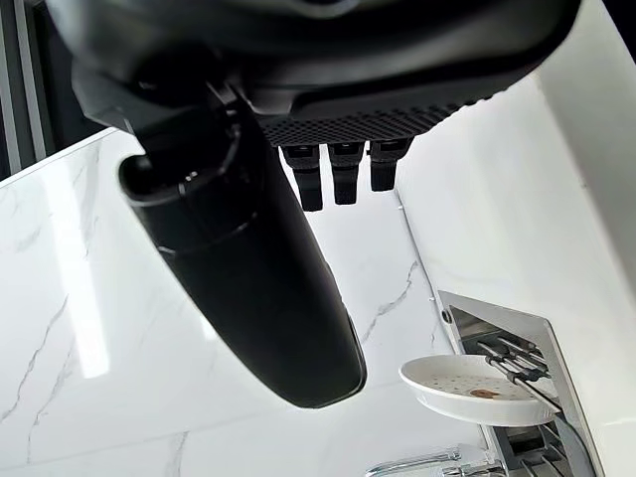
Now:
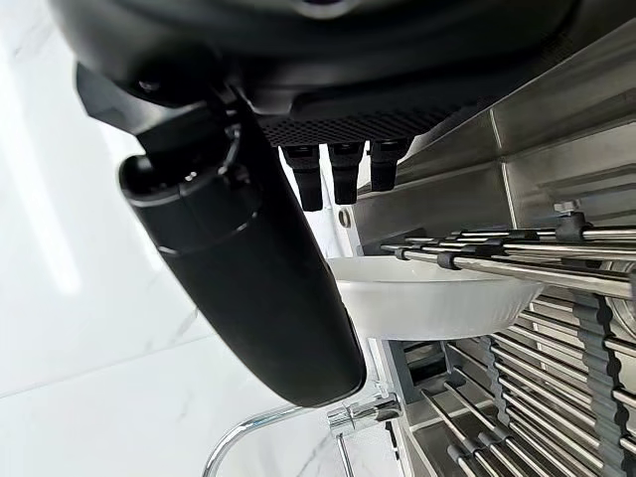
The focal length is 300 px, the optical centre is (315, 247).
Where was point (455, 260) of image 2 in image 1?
[515, 380]
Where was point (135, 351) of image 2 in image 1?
hidden
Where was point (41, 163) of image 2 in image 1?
hidden
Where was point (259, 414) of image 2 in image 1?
[381, 464]
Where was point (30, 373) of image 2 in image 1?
[227, 411]
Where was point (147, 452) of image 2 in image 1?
out of view
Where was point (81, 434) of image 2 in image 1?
[256, 460]
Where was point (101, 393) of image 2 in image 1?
[269, 430]
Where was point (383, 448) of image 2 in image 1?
out of view
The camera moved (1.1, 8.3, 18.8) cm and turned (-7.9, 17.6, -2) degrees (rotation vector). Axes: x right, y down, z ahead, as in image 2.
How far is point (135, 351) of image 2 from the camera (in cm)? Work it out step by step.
Match in image 1: hidden, so can't triangulate
Estimated depth ≈ 47.9 cm
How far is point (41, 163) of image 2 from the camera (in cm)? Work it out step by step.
Match in image 1: hidden, so can't triangulate
Estimated depth ≈ 47.2 cm
